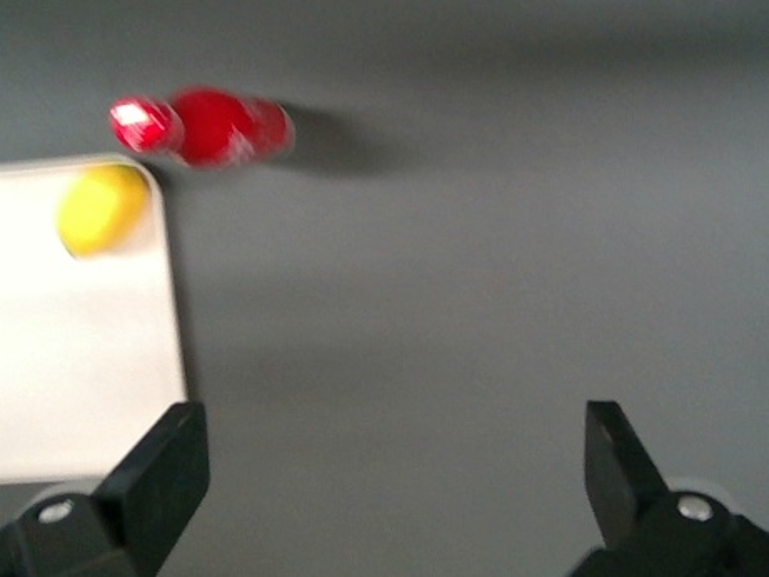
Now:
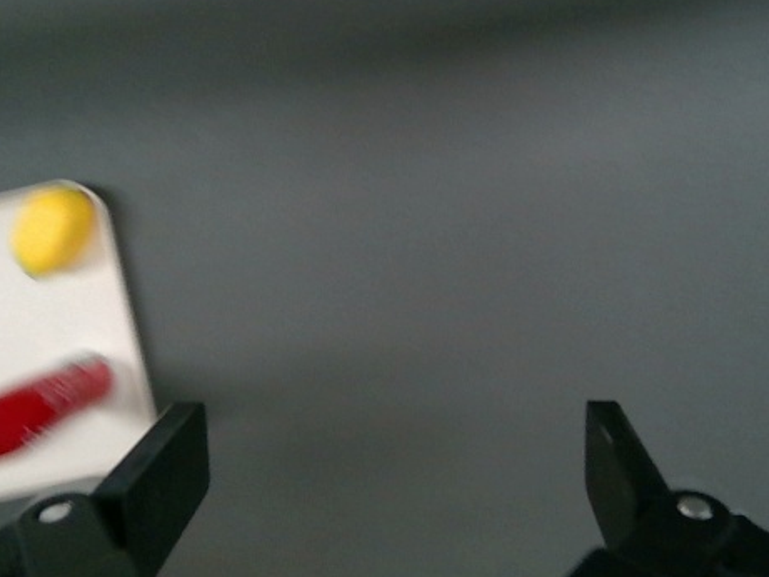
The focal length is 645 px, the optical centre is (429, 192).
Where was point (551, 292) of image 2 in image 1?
[635, 344]
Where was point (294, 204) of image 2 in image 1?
[368, 213]
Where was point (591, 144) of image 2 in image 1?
[704, 191]
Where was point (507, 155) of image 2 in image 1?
[610, 192]
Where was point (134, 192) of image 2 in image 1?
[193, 177]
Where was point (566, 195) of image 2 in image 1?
[667, 243]
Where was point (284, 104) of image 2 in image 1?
[371, 102]
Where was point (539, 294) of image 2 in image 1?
[622, 344]
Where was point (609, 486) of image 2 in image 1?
on the gripper
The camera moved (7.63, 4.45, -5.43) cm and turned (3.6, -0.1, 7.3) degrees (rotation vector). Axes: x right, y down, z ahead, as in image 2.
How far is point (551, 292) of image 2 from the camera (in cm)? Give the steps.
Same point in image 1: (635, 344)
Lens distortion: small
Corrected for the turn = (635, 344) rotated by (-3.6, 0.1, -7.3) degrees = (660, 359)
Parallax in x = 660 - 551 = 109 px
Pixels from centre = 660 - 429 = 231 px
Depth = (focal length * move right - pixels from centre * move ahead) / parallax = (645 * 7.63 - 231 * (-5.43)) / 109 = (4921.35 - (-1254.33)) / 109 = 6175.68 / 109 = 56.7 cm
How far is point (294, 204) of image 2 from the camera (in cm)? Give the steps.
Same point in image 1: (368, 213)
Lens distortion: small
Corrected for the turn = (368, 213) rotated by (-3.6, 0.1, -7.3) degrees = (375, 261)
Parallax in x = 375 - 294 = 81 px
Pixels from centre = 375 - 429 = -54 px
Depth = (focal length * move right - pixels from centre * move ahead) / parallax = (645 * 7.63 - (-54) * (-5.43)) / 81 = (4921.35 - 293.22) / 81 = 4628.13 / 81 = 57.1 cm
